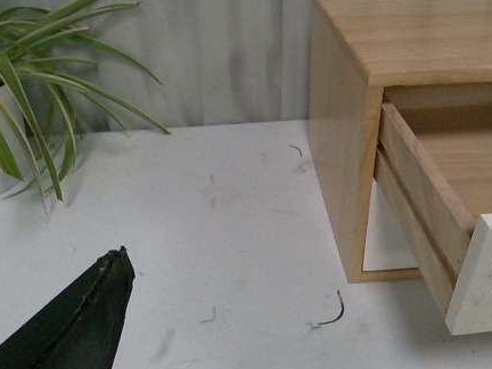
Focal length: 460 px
How far does the drawer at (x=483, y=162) sit from the gripper fingertips, in inches? Tell me briefly.
Answer: 12.7 inches away.
